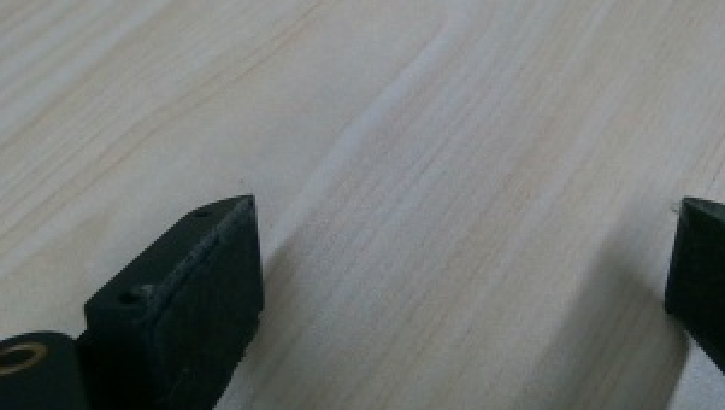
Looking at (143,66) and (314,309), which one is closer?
(314,309)

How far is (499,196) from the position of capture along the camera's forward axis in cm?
10.9

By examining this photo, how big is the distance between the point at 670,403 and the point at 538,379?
2.4 centimetres

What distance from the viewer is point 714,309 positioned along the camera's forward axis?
75 millimetres

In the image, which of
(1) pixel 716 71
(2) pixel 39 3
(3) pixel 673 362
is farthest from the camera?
(2) pixel 39 3

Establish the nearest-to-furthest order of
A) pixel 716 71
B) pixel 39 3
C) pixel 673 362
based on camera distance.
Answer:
pixel 673 362 < pixel 716 71 < pixel 39 3

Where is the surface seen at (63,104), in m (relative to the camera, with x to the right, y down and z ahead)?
(-0.069, -0.023, 0.128)

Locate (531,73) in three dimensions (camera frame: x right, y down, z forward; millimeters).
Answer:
(40, -31, 120)

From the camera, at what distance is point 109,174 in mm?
120

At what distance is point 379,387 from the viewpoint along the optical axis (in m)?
0.098

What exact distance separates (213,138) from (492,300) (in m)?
0.070

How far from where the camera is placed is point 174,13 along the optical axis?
136mm

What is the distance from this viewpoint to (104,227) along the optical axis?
11.5 cm

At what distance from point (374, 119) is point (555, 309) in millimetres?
56

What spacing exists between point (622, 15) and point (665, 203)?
0.051 m

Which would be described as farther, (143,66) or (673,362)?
(143,66)

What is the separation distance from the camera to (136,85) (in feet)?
0.421

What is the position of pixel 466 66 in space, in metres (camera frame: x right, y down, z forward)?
(0.025, -0.033, 0.122)

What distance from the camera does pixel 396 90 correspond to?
0.121m

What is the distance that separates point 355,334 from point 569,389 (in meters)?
0.041

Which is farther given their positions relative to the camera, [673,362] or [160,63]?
[160,63]

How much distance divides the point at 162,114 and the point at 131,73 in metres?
0.015

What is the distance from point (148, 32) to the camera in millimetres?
134
